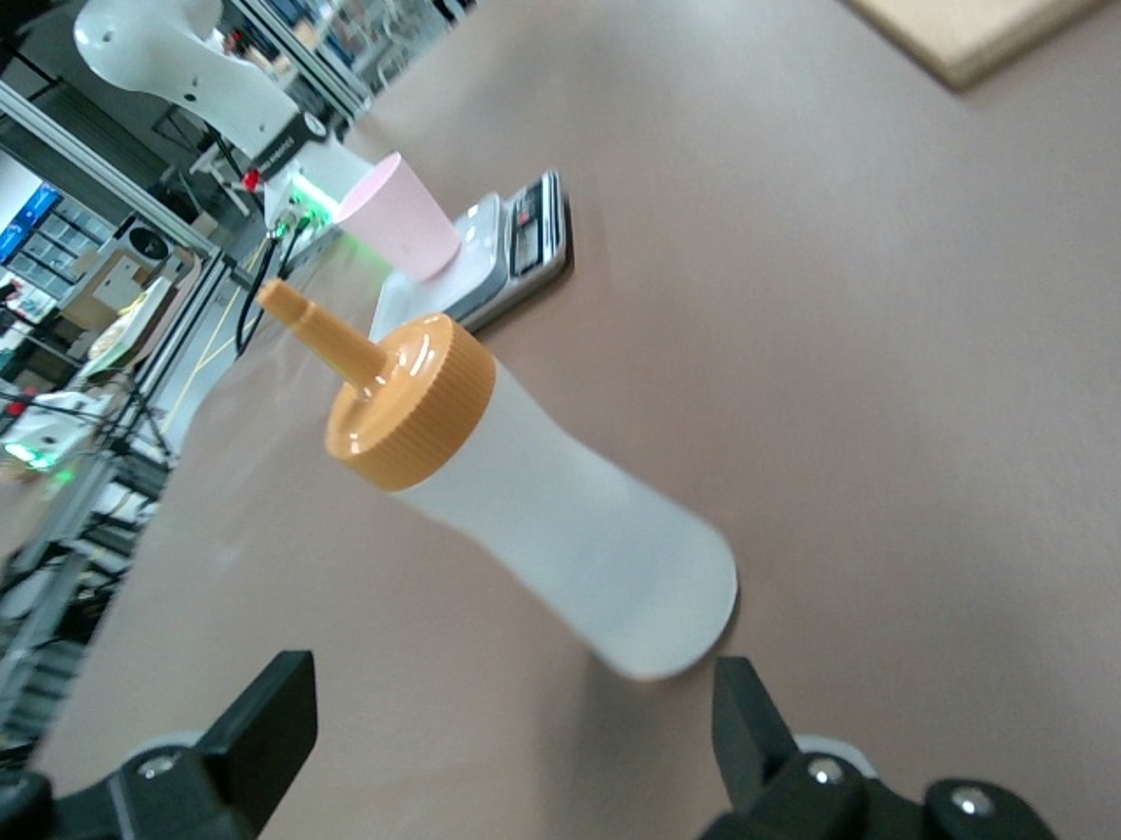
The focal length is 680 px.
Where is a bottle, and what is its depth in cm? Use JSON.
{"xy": [433, 420], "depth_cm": 17.5}
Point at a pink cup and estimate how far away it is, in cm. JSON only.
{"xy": [387, 210], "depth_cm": 51.9}
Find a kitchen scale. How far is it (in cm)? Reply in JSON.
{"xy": [512, 254], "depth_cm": 53.3}
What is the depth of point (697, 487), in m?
0.312
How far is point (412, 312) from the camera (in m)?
0.550
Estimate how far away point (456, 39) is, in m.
1.384
